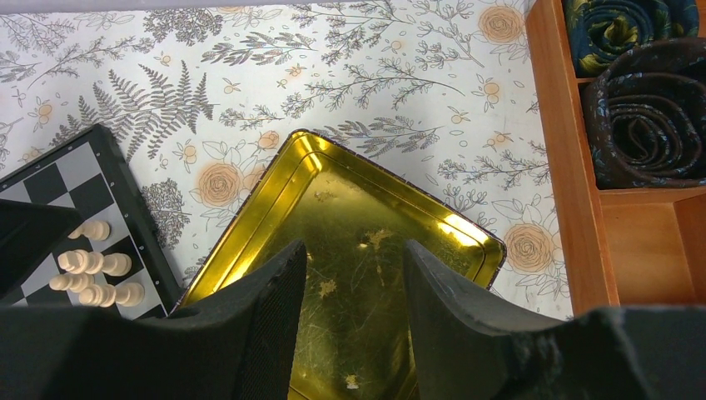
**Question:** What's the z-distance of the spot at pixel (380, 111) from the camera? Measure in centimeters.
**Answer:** 31.6 cm

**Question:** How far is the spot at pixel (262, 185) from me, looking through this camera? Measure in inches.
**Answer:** 10.1 in

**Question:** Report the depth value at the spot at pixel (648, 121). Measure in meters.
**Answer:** 0.261 m

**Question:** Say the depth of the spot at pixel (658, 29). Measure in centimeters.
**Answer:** 26.6 cm

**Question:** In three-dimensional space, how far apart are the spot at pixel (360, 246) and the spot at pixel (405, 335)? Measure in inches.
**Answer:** 3.0 in

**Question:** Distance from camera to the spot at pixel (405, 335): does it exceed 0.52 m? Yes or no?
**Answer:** No

